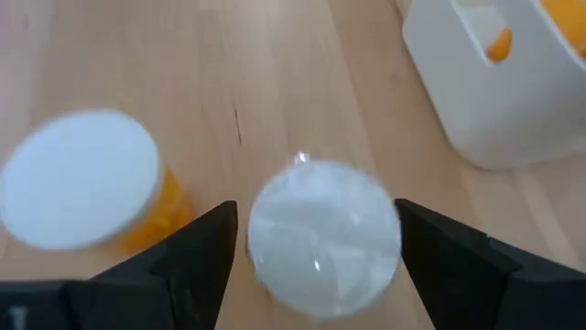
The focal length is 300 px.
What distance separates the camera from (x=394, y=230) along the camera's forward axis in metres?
0.089

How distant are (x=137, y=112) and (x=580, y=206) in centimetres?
25.2

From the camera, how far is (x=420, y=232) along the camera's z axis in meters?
0.089

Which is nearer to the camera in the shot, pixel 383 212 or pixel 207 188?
pixel 383 212

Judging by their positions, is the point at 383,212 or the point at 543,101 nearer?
the point at 383,212

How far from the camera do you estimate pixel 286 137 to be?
0.168m

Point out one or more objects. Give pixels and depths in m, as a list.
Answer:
- white-capped bottle (326, 239): 0.087 m

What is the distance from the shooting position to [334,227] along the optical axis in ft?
0.289

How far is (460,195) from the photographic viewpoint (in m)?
0.160

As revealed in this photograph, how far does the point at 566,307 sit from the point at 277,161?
127 mm

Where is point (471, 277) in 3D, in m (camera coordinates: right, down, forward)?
(0.042, 0.026, 0.068)

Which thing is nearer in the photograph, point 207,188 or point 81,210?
point 81,210

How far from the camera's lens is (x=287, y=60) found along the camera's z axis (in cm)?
18.9

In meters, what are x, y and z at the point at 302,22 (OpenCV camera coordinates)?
(0.008, -0.098, 0.203)

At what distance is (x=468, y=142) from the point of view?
0.161 meters

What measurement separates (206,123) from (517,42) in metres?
0.151

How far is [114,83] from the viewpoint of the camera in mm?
174

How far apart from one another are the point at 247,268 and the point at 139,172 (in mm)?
73
